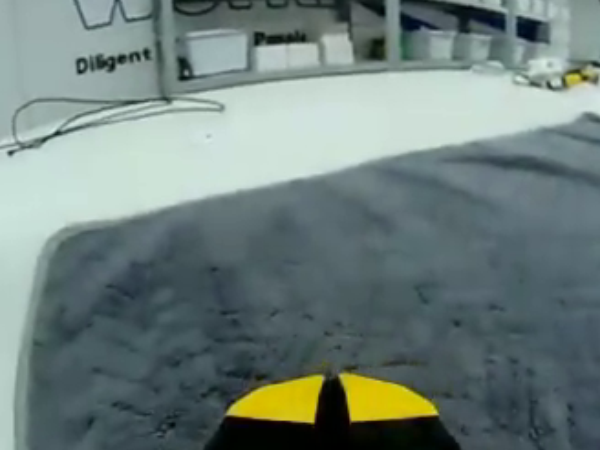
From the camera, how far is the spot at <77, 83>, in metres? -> 2.132 metres
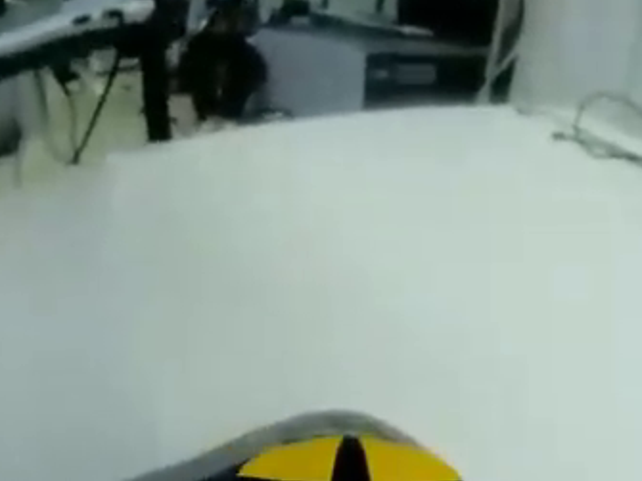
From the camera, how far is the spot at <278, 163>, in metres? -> 0.322 metres
